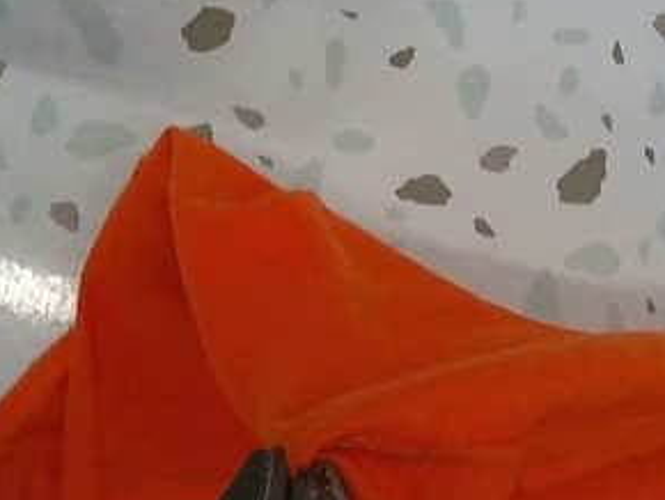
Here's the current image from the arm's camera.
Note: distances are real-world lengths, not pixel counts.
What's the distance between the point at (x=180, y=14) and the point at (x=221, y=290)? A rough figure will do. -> 11 centimetres
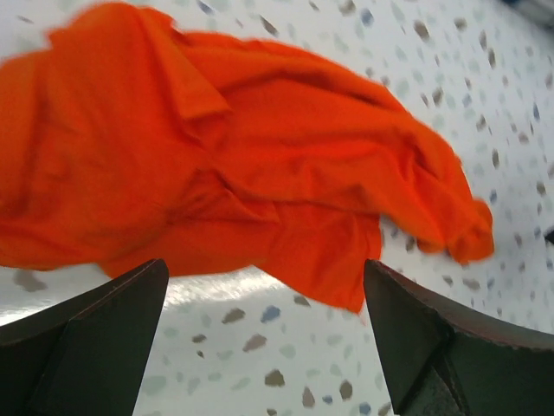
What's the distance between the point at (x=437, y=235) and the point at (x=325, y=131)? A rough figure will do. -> 14 centimetres
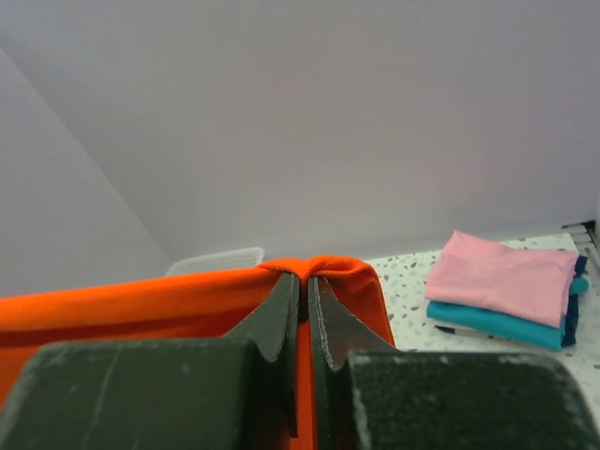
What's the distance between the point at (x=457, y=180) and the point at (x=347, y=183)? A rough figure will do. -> 25 centimetres
